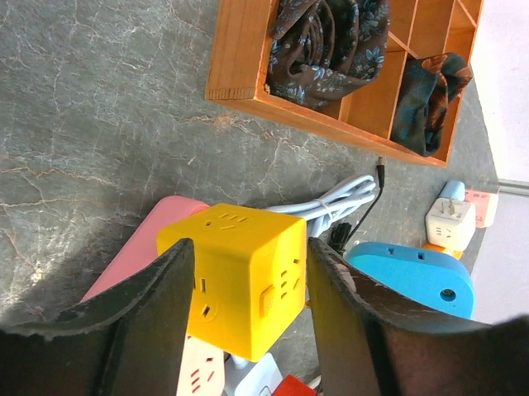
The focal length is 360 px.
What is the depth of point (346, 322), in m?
0.083
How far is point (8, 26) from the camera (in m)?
0.158
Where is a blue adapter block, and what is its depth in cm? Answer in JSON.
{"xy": [424, 274], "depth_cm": 15.0}
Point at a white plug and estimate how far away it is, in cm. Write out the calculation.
Position in the image: (450, 216)
Opposite edges: (425, 219), (474, 228)
Size in pixels = √((474 - 425)² + (228 - 219)²) = 50 px
Real size ≈ 7.7 cm
Depth = focal length · real size / size in pixels = 360 · 7.7 / 50 = 55.4 cm
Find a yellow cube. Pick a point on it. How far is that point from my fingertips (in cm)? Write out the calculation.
Where the fingertips would meet: at (248, 243), depth ≈ 14.9 cm
Yellow cube: at (249, 294), depth ≈ 15.8 cm
Forward = object depth - fingertip depth = 15.8 - 14.9 = 0.9 cm
Right of the fingertips ≈ 0.0 cm
Down from the fingertips ≈ 2.4 cm
Distance = √(forward² + right² + down²) = √(0.9² + 0.0² + 2.4²) = 2.6 cm
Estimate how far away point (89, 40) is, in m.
0.182
